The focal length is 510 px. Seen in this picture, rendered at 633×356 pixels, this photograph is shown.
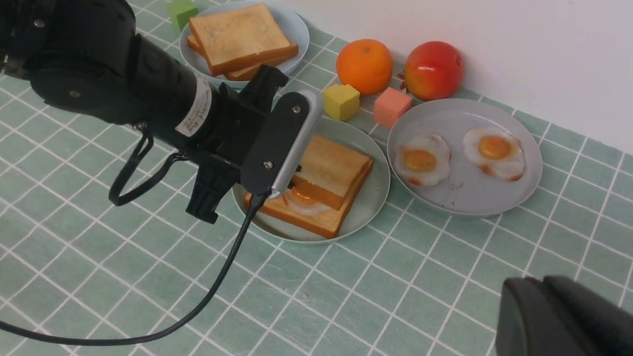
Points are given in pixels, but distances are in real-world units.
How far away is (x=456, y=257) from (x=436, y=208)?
0.192 feet

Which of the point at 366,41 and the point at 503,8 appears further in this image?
the point at 366,41

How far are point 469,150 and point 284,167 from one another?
0.34 metres

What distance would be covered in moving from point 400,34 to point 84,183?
45.3cm

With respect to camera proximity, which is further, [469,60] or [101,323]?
[469,60]

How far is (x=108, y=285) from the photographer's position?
0.54m

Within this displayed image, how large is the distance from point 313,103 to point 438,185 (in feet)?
0.92

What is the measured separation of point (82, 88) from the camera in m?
0.32

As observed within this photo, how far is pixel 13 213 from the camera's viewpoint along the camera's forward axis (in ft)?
1.95

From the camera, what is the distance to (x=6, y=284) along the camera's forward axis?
539 mm

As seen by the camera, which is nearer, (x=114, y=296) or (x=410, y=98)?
(x=114, y=296)

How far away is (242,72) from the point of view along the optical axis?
0.71m

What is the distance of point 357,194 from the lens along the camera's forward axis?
59.5 centimetres

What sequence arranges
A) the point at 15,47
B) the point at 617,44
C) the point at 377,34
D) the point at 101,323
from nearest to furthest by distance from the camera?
the point at 15,47 < the point at 101,323 < the point at 617,44 < the point at 377,34

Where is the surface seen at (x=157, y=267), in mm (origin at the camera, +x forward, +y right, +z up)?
(548, -169, -96)

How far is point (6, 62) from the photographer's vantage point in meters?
0.30

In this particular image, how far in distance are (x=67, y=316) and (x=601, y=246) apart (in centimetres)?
56.7

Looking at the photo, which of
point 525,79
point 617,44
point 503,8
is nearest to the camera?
point 617,44

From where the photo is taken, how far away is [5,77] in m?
0.74

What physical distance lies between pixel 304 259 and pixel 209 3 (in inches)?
19.69

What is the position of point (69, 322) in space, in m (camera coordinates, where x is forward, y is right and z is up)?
(0.512, -0.244, -0.144)

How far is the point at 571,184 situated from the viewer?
0.60 meters

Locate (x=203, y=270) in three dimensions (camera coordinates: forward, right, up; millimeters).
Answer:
(544, -120, -98)
